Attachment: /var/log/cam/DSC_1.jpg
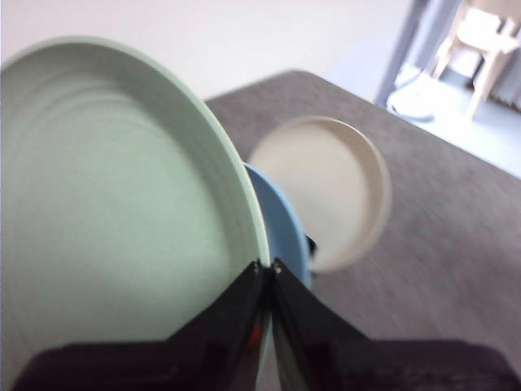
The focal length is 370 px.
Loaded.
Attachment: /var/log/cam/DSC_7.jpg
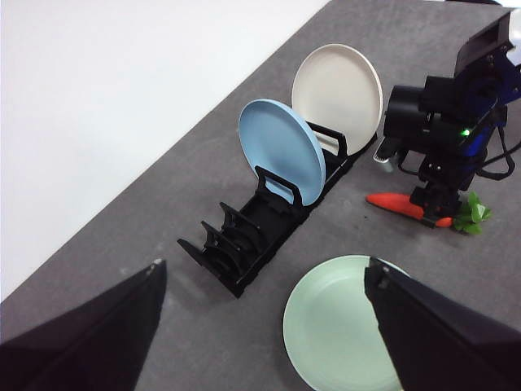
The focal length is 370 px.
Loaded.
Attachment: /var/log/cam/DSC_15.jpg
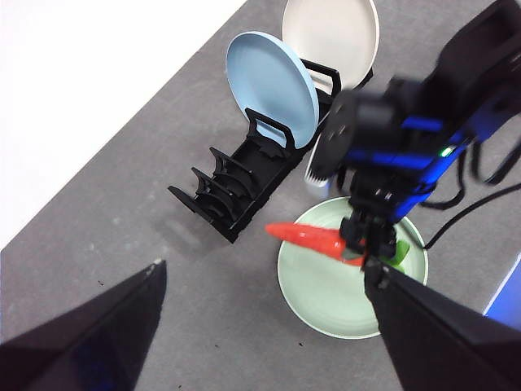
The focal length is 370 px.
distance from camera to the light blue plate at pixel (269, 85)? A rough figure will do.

627 mm

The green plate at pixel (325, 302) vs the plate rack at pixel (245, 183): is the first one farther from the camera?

No

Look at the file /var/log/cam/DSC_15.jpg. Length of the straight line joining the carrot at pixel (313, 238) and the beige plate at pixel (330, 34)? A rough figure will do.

412 mm

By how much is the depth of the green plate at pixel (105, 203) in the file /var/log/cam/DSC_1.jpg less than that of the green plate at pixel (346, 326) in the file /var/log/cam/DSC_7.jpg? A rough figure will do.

360 mm

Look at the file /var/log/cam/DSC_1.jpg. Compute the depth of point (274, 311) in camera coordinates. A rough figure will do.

111 mm

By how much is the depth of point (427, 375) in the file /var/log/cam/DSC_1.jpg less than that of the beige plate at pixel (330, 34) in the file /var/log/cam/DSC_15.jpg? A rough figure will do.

602 mm

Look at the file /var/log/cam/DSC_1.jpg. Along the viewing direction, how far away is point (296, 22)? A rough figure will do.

907 mm

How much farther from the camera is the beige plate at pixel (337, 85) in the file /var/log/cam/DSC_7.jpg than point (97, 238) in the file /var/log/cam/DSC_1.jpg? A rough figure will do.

517 mm

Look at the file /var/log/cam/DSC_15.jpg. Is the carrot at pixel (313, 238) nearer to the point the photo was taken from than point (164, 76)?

Yes

